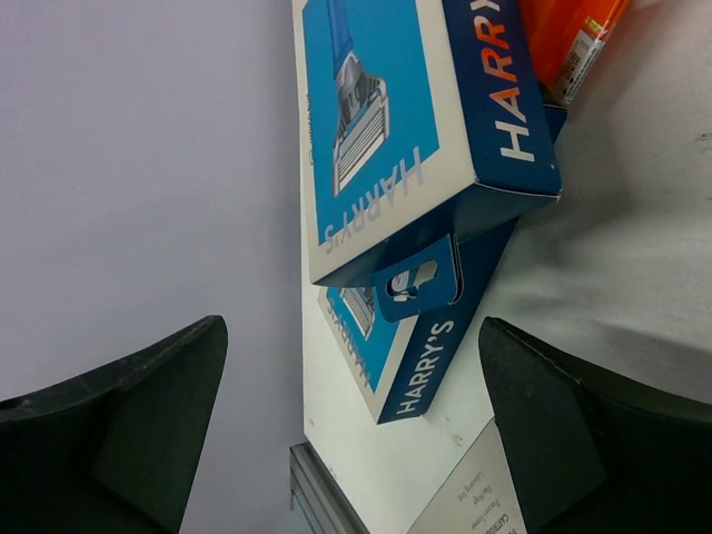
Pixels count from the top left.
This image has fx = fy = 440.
Which of the image's two halves, left or right, should you print if you want the orange pack in the print?
=> right
Taking max over x of the image's centre point and the orange pack, which would be picked, the object or the centre?
=> the object
